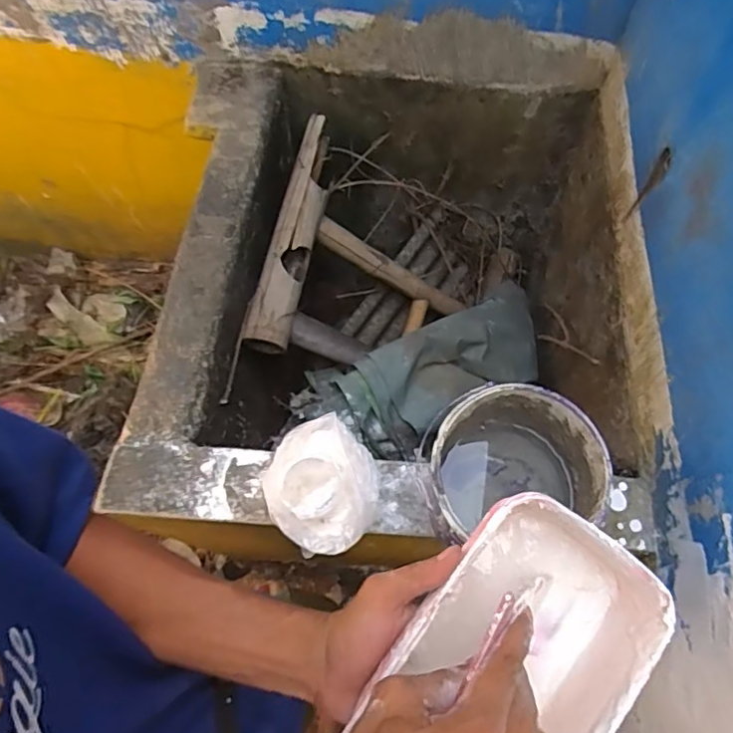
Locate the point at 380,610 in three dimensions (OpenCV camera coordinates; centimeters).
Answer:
(1.0, 15.2, 36.5)

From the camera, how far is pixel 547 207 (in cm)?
142.0

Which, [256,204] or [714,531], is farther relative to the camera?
[256,204]

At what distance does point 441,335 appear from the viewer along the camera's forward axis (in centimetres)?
113.1

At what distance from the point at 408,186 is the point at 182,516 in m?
0.85

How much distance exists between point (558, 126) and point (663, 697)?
3.413ft

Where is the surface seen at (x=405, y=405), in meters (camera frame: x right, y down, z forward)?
(0.078, 0.074, 1.093)

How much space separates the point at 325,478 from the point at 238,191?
1.802 ft

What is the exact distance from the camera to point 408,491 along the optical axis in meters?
0.77

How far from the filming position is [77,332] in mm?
1725

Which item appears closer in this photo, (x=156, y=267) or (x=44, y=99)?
(x=44, y=99)

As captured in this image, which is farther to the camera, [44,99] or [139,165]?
[139,165]

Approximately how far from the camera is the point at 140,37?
3.628ft

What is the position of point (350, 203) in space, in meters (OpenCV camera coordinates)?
(-0.040, -0.427, 1.483)

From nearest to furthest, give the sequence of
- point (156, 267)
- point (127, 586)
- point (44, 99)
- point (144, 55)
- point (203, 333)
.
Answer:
1. point (127, 586)
2. point (203, 333)
3. point (144, 55)
4. point (44, 99)
5. point (156, 267)

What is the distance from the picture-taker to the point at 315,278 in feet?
5.80

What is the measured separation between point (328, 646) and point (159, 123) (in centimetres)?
129.0

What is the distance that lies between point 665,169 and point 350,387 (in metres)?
0.63

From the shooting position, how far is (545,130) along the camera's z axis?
3.884 feet

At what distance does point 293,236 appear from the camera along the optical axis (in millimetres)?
1057

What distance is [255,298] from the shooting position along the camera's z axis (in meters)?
1.03

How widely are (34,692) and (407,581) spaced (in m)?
0.20

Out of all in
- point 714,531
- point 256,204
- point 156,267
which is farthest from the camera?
point 156,267
